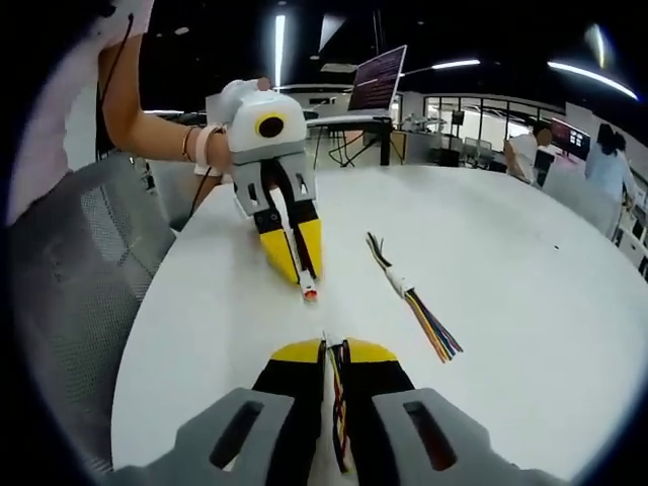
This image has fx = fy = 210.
Seen from the camera, pixel (361, 67) lies at a depth of 61.7 centimetres.
Looking through the camera, pixel (477, 355) is about 11.1 centimetres away.
The camera is separated from pixel (464, 104) by 386.5 centimetres.
